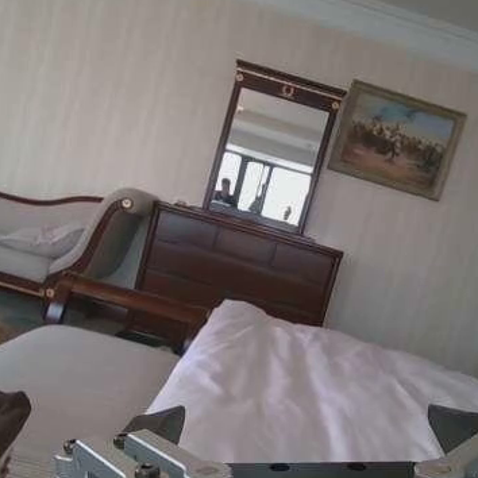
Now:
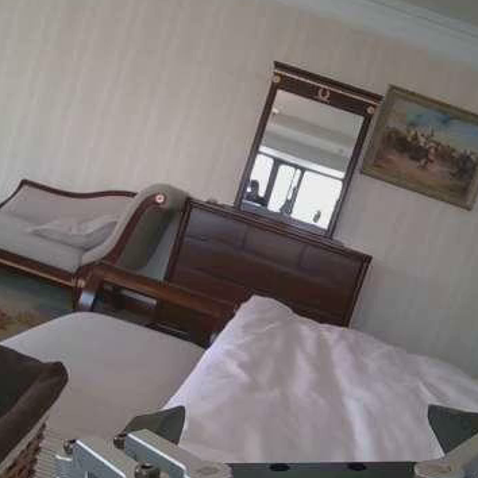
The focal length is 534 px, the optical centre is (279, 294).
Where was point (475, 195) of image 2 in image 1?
[442, 186]
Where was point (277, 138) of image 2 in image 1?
[244, 135]
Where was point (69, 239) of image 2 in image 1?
[35, 249]
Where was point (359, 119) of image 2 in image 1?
[324, 115]
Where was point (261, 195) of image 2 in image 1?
[230, 193]
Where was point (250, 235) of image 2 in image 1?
[220, 236]
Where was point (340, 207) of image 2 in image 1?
[310, 203]
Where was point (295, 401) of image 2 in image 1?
[269, 411]
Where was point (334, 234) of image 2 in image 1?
[304, 231]
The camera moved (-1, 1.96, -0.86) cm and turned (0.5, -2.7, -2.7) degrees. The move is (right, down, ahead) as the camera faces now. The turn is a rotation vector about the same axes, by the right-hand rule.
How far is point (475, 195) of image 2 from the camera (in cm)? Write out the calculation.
Same point in image 1: (442, 186)
Lens distortion: small
Without the rotation = (442, 186) rotated by (-0.5, 2.7, 2.7) degrees = (475, 198)
Parallax in y = 198 - 195 = 3 px, too small to triangulate
Depth by eye ≈ 355.2 cm
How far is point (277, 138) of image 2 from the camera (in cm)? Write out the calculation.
Same point in image 1: (244, 135)
Lens distortion: small
Without the rotation = (244, 135) rotated by (-0.5, 2.7, 2.7) degrees = (277, 139)
Parallax in y = 139 - 138 = 1 px, too small to triangulate
Depth by eye ≈ 348.4 cm
